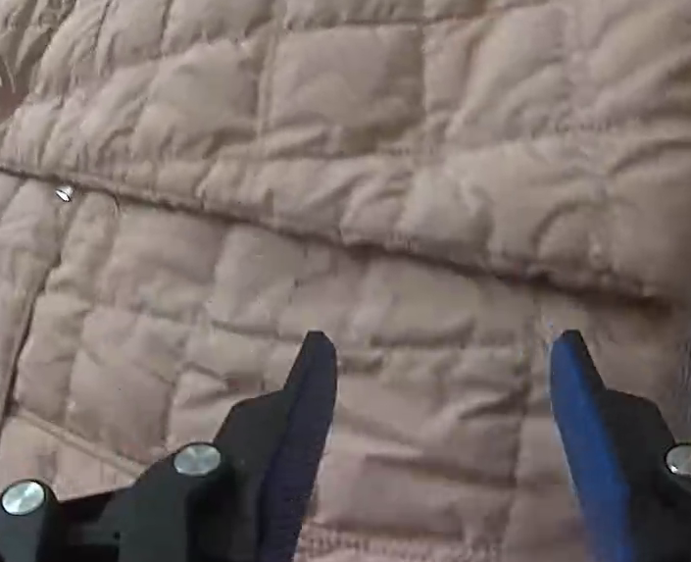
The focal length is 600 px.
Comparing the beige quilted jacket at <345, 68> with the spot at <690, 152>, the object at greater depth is the beige quilted jacket at <345, 68>.
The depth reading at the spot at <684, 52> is 0.133 metres.
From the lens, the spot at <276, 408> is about 0.099 metres away.
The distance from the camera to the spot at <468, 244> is 0.152 metres.
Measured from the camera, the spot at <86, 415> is 0.201 metres away.
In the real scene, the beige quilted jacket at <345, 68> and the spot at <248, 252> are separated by 0.067 metres, point to point.
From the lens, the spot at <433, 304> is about 0.159 metres away.
